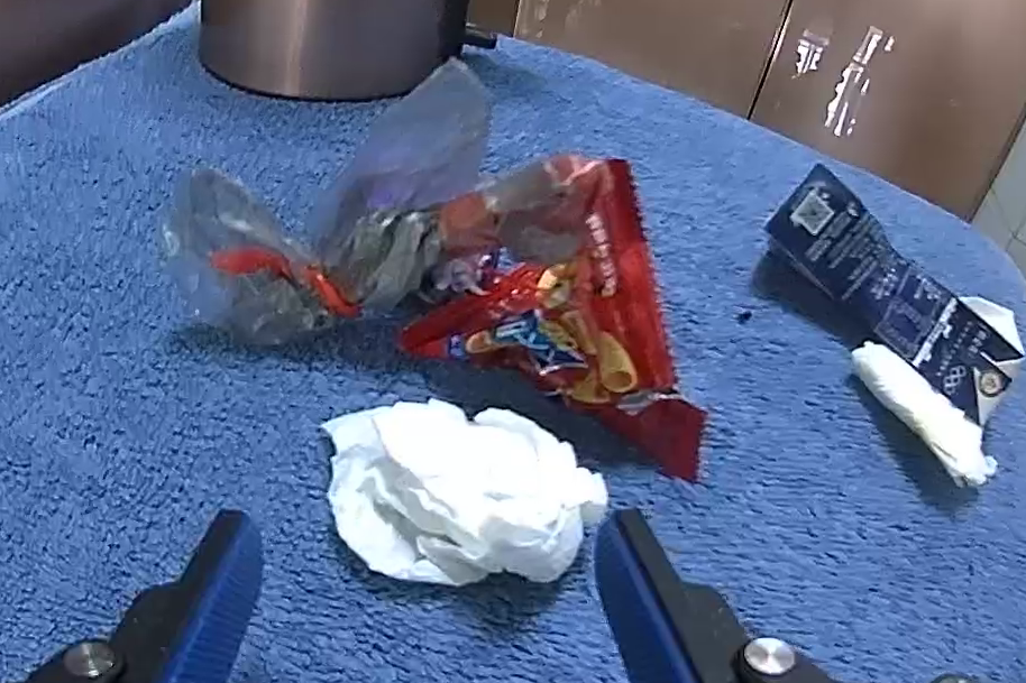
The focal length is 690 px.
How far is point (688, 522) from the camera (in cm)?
18.6
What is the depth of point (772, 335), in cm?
24.9
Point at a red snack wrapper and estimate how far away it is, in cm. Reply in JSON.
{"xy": [575, 328], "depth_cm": 17.9}
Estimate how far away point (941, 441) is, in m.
0.192
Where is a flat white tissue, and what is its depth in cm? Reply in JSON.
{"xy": [922, 412], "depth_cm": 20.4}
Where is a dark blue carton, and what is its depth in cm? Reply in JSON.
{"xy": [882, 288], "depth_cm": 23.8}
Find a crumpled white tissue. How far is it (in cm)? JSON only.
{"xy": [463, 490], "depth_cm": 15.6}
